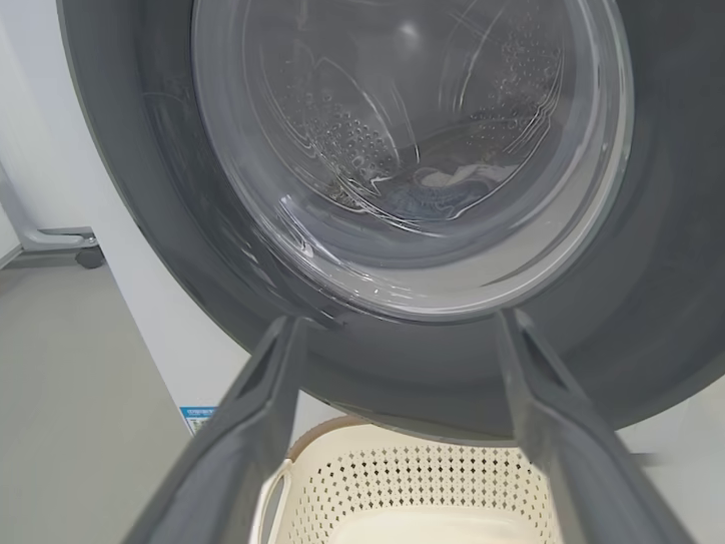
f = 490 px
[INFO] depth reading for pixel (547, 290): 32 centimeters
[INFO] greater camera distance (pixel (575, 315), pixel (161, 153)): Pixel (161, 153)
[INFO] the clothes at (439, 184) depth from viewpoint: 46 centimeters
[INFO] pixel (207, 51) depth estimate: 38 centimeters
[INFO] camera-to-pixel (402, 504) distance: 57 centimeters
